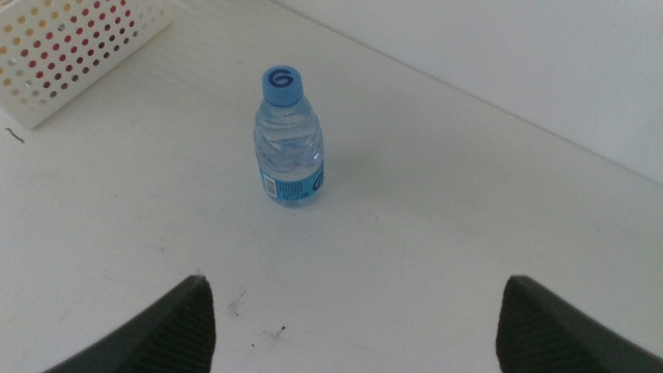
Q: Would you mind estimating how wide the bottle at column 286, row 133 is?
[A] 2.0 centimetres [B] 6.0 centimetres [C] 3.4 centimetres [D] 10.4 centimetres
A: [B]
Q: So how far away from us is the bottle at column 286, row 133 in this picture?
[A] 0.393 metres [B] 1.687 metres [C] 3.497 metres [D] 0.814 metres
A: [A]
